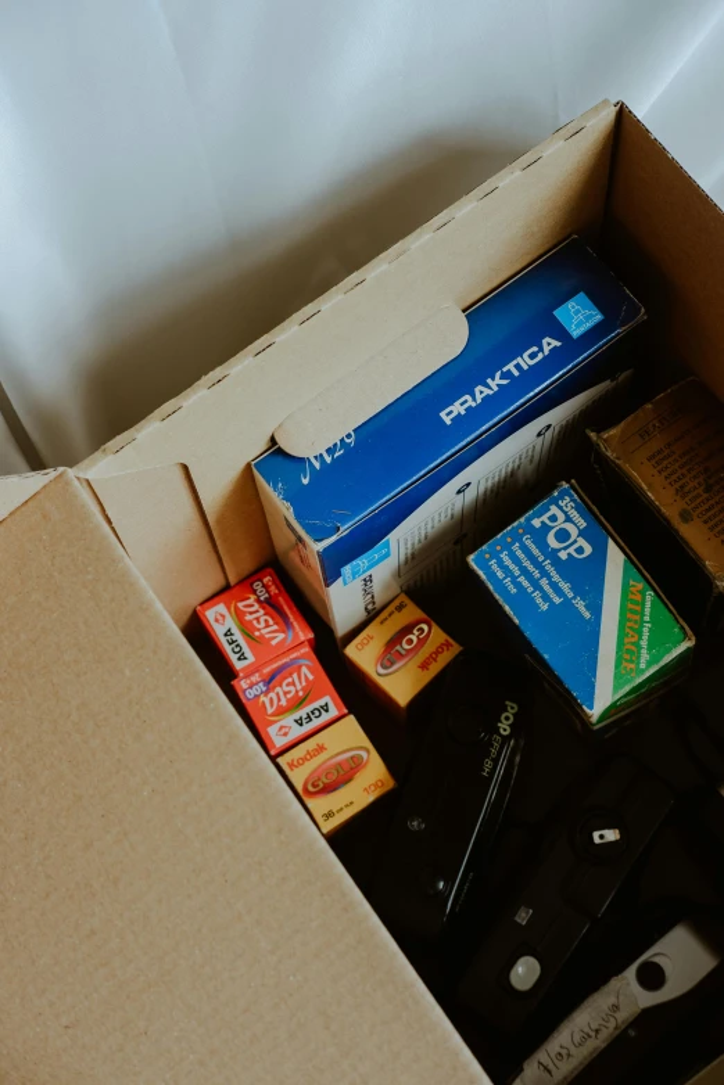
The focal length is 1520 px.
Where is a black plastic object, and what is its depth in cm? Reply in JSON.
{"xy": [452, 796], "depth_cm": 57.3}
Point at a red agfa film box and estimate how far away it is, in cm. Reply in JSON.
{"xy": [254, 621], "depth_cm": 60.5}
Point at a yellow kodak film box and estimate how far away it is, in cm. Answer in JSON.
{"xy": [400, 653], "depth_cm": 60.0}
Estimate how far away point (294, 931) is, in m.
0.441
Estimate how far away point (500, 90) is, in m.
0.590
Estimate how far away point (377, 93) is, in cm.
56.9
